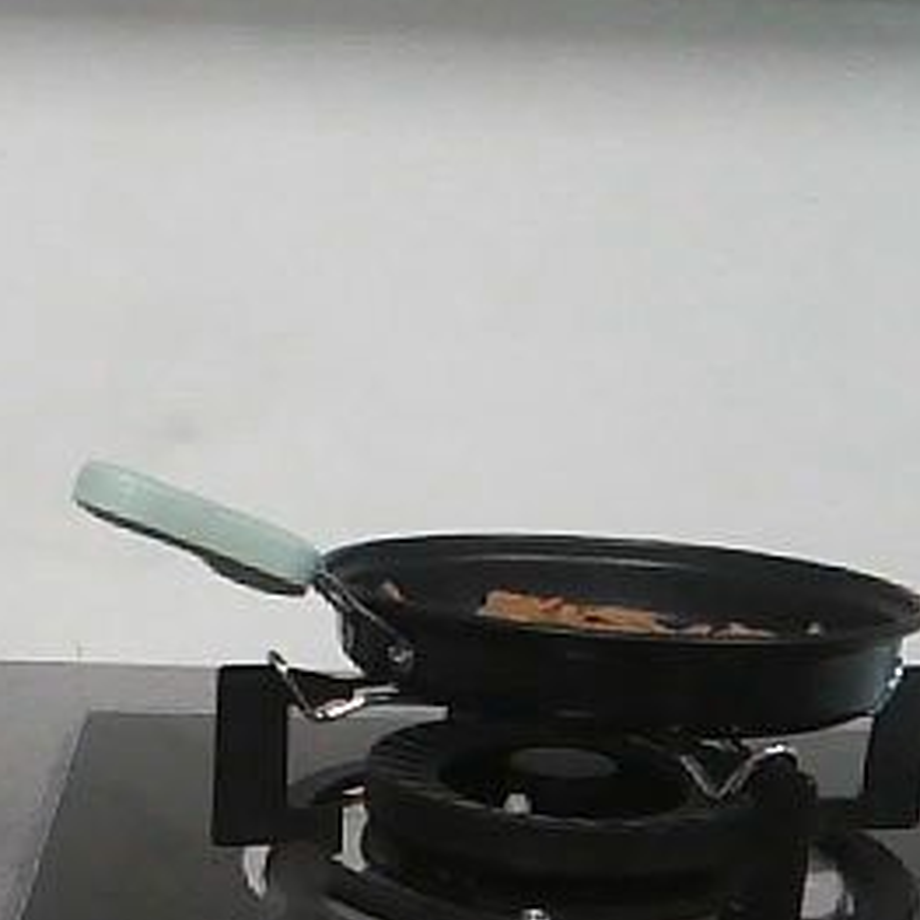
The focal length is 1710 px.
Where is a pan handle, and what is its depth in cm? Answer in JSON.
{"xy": [264, 557], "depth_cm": 41.2}
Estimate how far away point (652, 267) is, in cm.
71.2
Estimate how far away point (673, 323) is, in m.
0.72
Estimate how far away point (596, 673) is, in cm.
40.3
